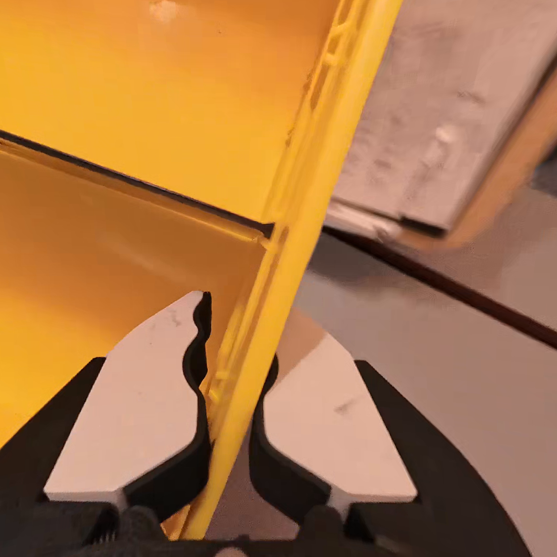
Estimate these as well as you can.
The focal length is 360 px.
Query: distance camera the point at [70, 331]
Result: Somewhere near 173mm.
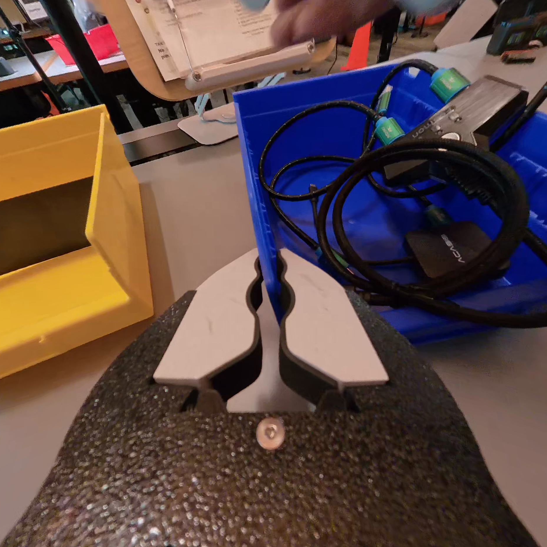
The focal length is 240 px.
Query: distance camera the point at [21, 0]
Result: Somewhere near 1482mm.
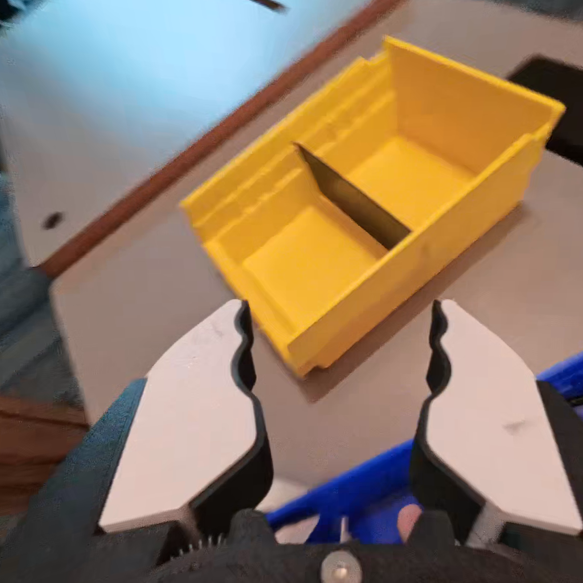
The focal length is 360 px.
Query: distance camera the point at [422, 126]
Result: Somewhere near 419mm.
